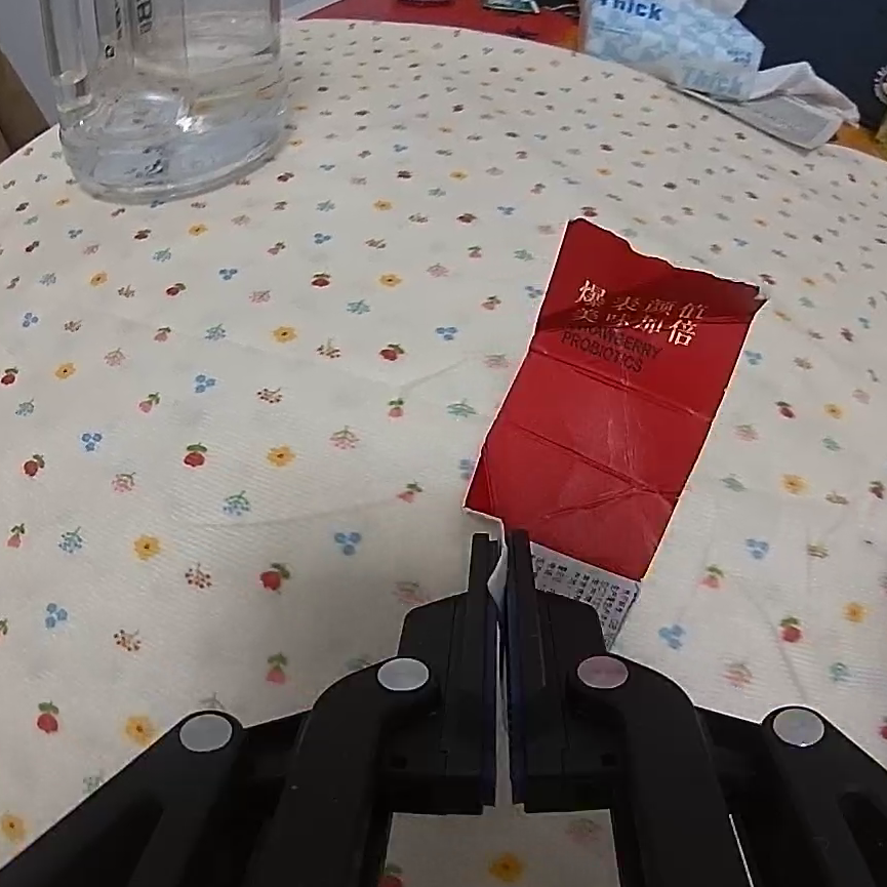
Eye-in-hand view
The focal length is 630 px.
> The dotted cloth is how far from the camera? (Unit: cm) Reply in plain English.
I'd say 15.9 cm.
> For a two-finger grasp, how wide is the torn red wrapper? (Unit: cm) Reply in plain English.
It measures about 4.6 cm.
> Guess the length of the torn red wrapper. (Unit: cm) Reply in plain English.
Around 6.7 cm, longest side.
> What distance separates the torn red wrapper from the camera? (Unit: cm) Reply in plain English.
I'd say 14.0 cm.
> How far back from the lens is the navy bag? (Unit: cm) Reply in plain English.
The depth is 42.8 cm.
